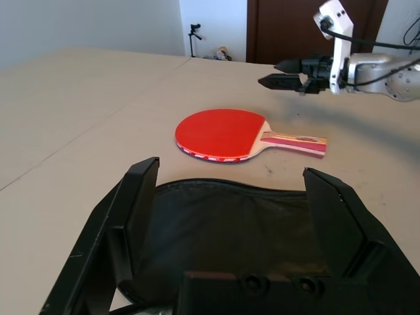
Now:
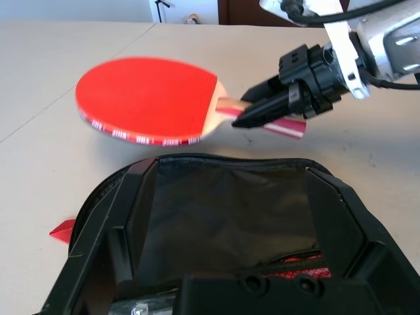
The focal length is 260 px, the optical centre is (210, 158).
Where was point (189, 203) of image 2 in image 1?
[213, 224]
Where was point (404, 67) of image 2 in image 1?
moved
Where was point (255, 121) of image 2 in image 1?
moved
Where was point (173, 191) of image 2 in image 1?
[199, 211]
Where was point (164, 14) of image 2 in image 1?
[195, 45]
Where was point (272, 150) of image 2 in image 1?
[290, 182]
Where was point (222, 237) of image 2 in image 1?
[240, 256]
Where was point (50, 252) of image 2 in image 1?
hidden
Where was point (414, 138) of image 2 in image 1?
out of view
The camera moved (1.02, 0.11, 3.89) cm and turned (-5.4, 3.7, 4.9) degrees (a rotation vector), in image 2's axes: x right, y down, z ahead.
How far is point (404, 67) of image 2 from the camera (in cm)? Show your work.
In image 1: it moved, so can't triangulate
Depth ≈ 20.1 cm
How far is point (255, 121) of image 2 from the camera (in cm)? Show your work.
In image 1: it moved, so can't triangulate
Depth ≈ 27.7 cm
